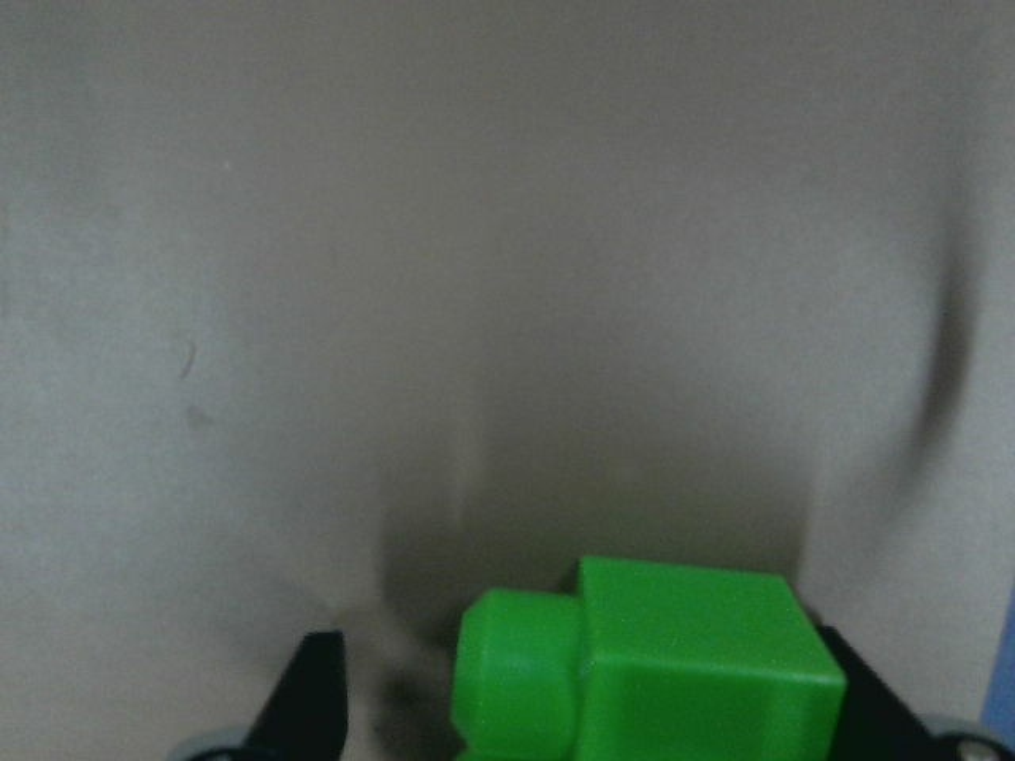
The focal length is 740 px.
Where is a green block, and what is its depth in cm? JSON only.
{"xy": [668, 661], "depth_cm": 11.1}
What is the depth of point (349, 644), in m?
0.150
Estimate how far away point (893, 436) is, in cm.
13.6
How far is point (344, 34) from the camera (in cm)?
12.1
